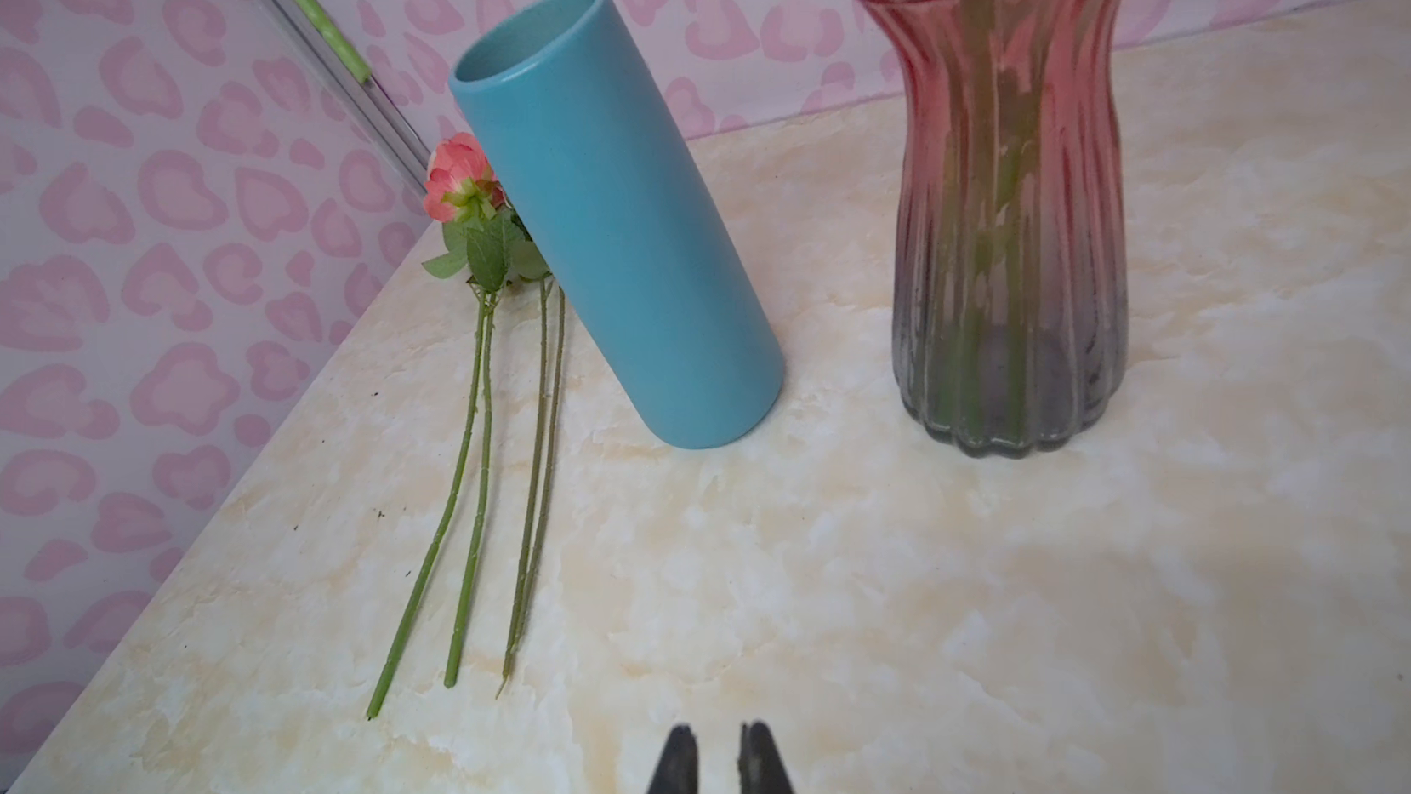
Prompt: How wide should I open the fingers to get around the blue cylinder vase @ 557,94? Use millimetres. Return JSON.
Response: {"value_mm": 79}

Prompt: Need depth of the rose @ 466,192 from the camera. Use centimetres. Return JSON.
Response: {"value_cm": 54.6}

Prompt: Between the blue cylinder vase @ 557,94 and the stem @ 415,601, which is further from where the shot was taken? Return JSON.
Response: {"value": "stem"}

